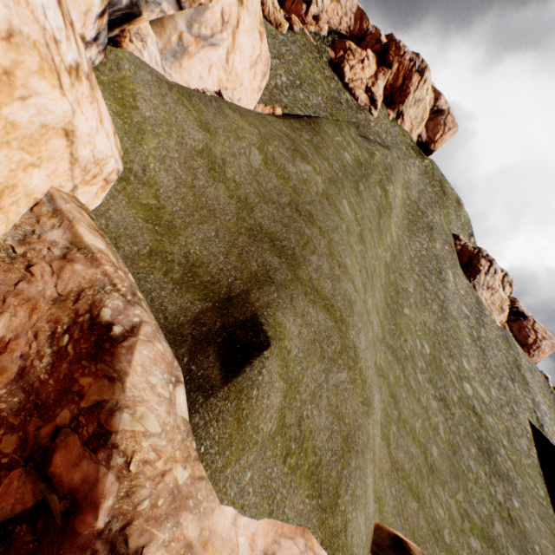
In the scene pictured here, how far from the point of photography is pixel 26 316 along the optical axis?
5.04 m

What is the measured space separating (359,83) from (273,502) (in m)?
62.1

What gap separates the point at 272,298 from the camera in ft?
29.5

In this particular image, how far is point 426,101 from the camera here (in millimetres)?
59125

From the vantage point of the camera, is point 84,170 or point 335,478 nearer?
point 84,170

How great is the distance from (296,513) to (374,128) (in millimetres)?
55129

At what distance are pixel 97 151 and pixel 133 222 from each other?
6.58 feet

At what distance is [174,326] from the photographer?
720 centimetres

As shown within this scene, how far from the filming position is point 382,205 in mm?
25078

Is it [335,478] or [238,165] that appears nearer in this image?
[335,478]

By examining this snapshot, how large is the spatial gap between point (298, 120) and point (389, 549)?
76.9 ft

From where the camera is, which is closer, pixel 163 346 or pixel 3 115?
pixel 3 115

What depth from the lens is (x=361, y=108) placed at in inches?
1973

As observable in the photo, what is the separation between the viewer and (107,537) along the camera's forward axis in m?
3.64

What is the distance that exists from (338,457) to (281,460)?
7.42 ft

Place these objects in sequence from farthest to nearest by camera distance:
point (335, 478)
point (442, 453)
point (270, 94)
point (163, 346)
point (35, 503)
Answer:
point (270, 94) → point (442, 453) → point (335, 478) → point (163, 346) → point (35, 503)

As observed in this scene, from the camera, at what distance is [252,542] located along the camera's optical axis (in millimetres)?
5816

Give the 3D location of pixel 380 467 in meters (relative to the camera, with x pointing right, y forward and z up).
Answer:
(4.30, 11.62, -7.97)

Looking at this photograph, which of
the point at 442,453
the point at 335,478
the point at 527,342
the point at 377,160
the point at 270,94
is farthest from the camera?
the point at 527,342

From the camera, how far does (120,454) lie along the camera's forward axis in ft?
13.9

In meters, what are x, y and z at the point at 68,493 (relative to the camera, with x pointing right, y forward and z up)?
(-2.94, 3.91, -3.05)

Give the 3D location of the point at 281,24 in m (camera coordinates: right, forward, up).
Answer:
(0.59, 41.66, 37.95)

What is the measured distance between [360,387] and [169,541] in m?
7.50
